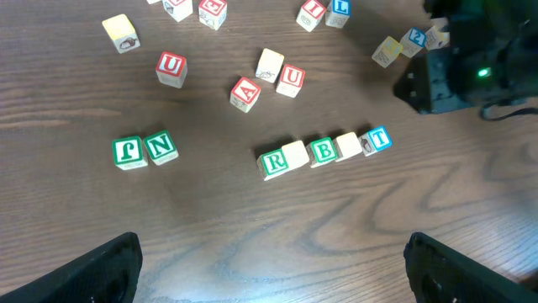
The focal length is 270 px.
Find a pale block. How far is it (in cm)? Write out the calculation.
Position in the image: (271, 59)
Edges: (264, 79), (275, 51)
Apparent size = sqrt((275 - 264)^2 + (79 - 51)^2) = 30 px
Physical size: about 4.0 cm
Distance from the camera = focal length * physical size / apparent size = 270 * 4.0 / 30 = 36.0 cm
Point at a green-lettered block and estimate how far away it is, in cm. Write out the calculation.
Position in the image: (160, 144)
Edges: (154, 133), (167, 162)
Apparent size = sqrt((167 - 154)^2 + (162 - 133)^2) = 32 px
Physical size: about 3.7 cm
Distance from the camera = focal length * physical size / apparent size = 270 * 3.7 / 32 = 31.2 cm
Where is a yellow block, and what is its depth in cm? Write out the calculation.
Position in the image: (118, 26)
Edges: (107, 31), (130, 22)
Apparent size = sqrt((130 - 107)^2 + (31 - 22)^2) = 25 px
Physical size: about 3.0 cm
Distance from the camera = focal length * physical size / apparent size = 270 * 3.0 / 25 = 32.4 cm
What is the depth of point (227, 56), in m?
0.398
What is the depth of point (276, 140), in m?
0.381
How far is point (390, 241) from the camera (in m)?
0.379
